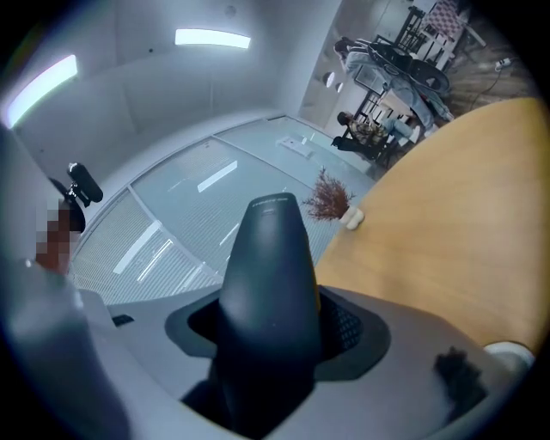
what is distance of the surface at x=225, y=139 to the camera
No need to be exact.
Answer: roughly 1.3 meters
The surface at x=212, y=235 vs the surface at x=293, y=125: is the first one nearer the camera?
Answer: yes
how far between the surface at x=212, y=235 and the surface at x=174, y=277
No need to be exact.
Answer: roughly 0.3 meters
From where this photo was taken, how far away is the surface at x=278, y=126? No need to be exact.
Answer: roughly 1.9 meters
